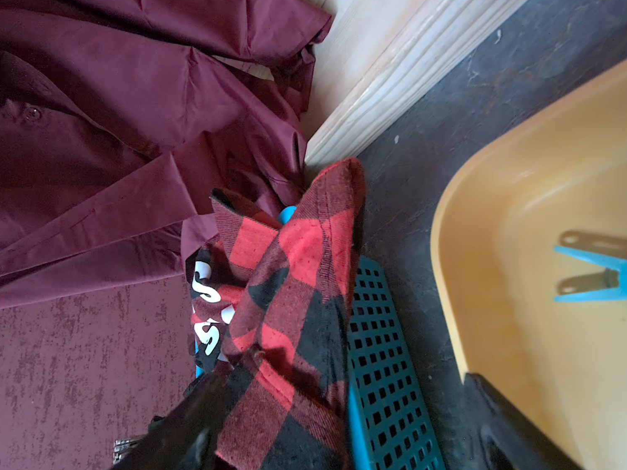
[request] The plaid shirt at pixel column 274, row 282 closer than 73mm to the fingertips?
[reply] no
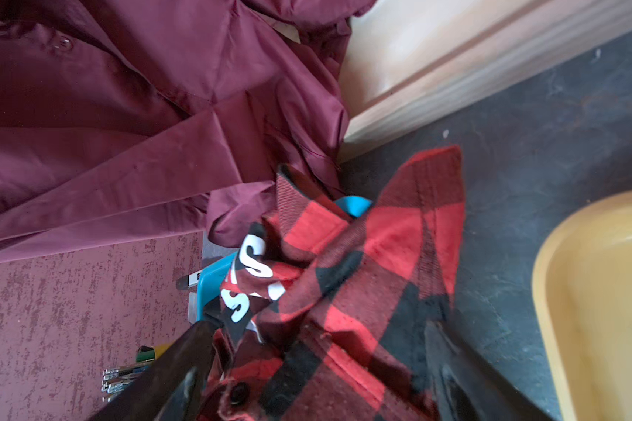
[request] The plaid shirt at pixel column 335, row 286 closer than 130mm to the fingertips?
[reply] yes
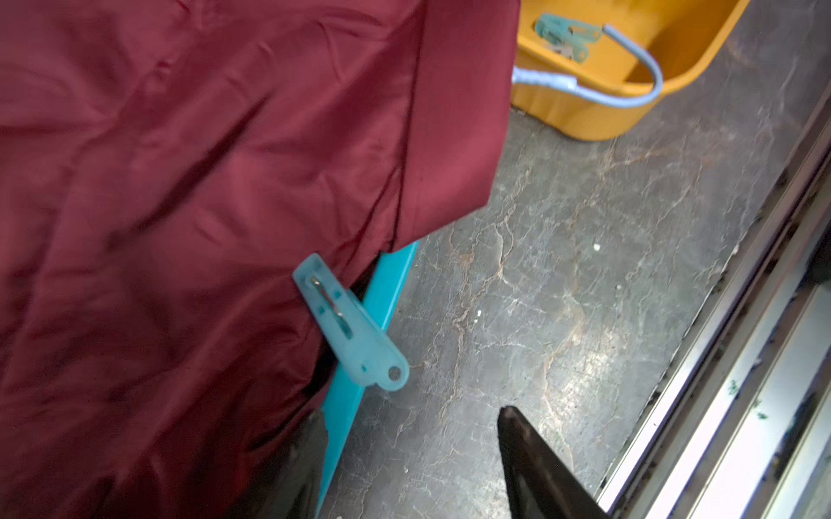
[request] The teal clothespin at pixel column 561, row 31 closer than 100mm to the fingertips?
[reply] no
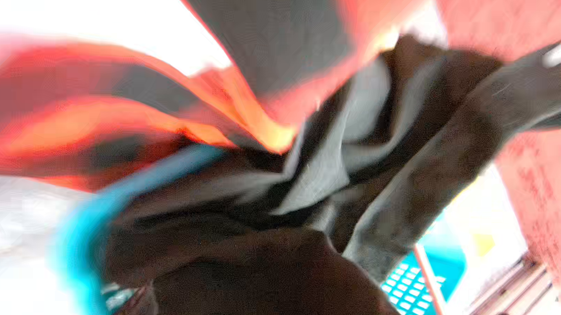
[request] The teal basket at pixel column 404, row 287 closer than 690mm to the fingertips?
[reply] yes
